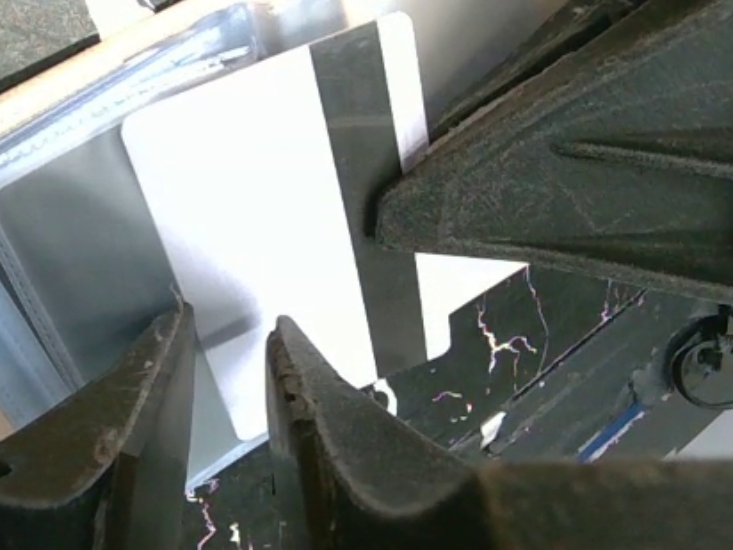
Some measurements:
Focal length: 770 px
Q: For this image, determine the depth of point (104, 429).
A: Somewhere near 0.083 m.
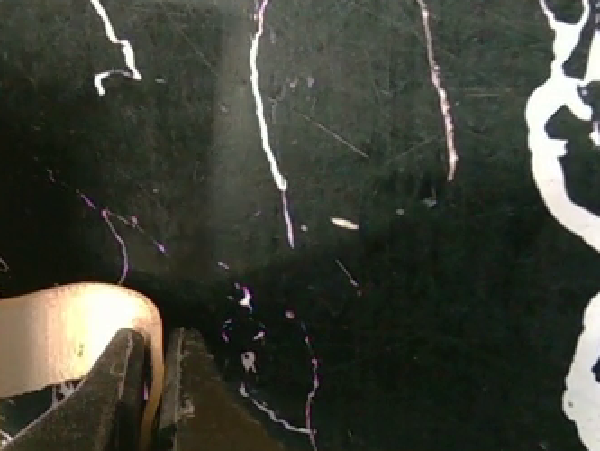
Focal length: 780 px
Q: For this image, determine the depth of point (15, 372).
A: Somewhere near 0.161 m.
